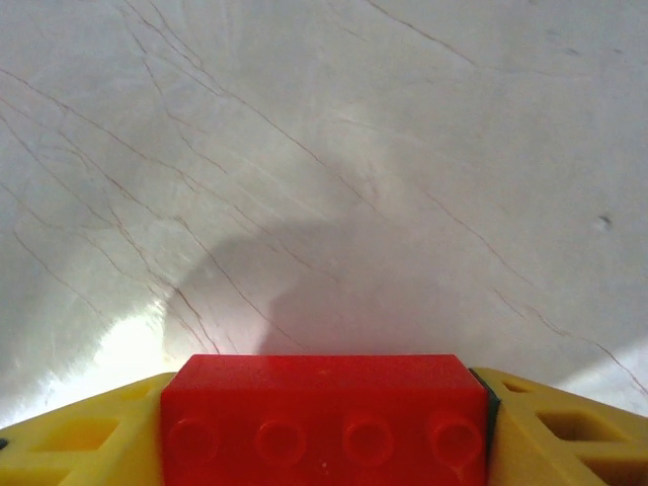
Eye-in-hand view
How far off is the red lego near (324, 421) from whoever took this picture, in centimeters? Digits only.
7.4
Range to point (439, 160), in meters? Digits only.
0.102
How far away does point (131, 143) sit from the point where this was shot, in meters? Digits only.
0.097
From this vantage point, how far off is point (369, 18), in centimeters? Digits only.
9.7
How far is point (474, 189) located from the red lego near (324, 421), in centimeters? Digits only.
6.8
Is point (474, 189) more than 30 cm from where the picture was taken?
No.
